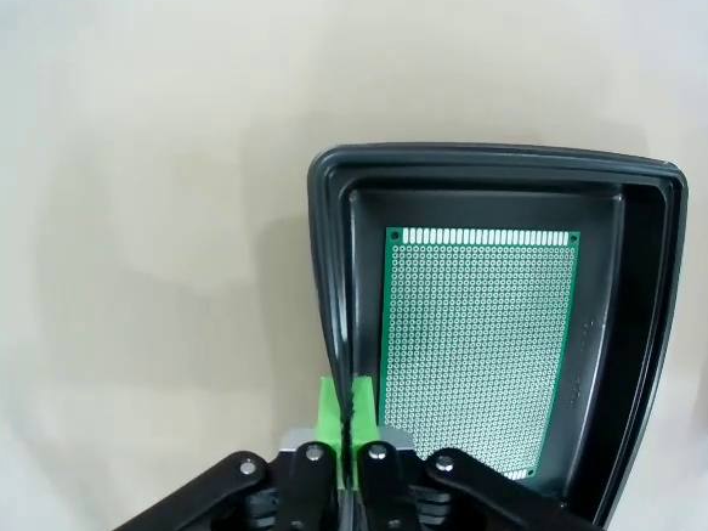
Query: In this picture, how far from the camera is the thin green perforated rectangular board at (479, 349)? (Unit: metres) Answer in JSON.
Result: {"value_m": 0.161}
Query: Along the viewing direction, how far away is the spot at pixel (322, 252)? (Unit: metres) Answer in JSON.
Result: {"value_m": 0.119}
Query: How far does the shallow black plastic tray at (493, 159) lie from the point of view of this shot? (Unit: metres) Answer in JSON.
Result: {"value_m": 0.118}
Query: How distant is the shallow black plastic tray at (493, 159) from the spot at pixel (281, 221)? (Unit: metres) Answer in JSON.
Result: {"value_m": 0.075}
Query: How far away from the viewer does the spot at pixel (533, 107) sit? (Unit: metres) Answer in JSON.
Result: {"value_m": 0.150}
